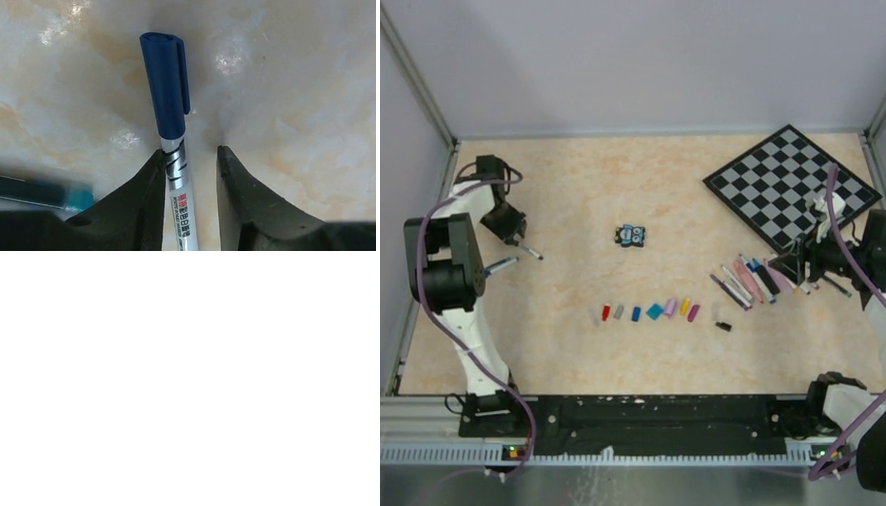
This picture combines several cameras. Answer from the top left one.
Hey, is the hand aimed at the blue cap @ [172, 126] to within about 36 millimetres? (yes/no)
yes
